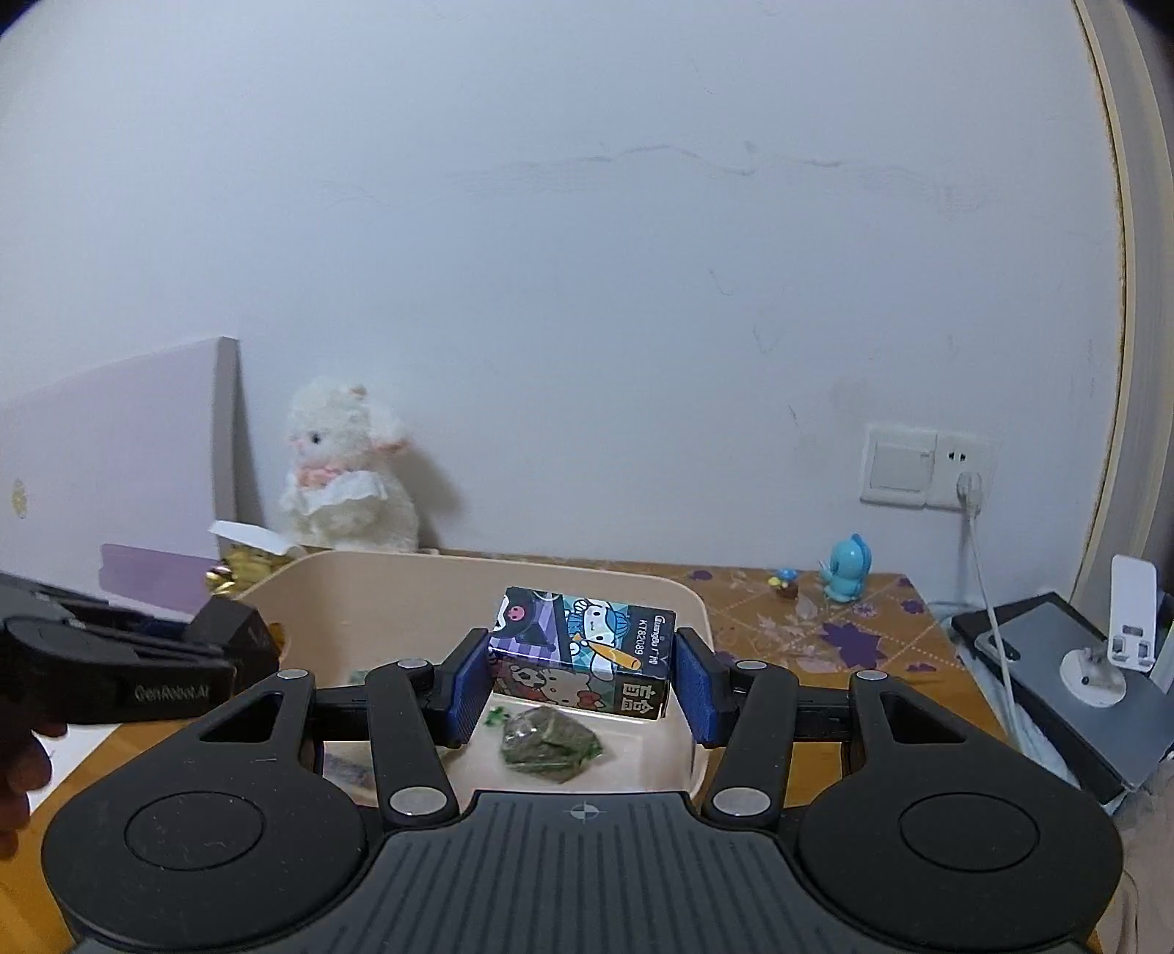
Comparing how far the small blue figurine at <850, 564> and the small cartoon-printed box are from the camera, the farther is the small blue figurine.
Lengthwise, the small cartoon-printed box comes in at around 1.7 inches.
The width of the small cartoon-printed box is 1.1 inches.
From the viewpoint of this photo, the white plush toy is 20.7 inches away.
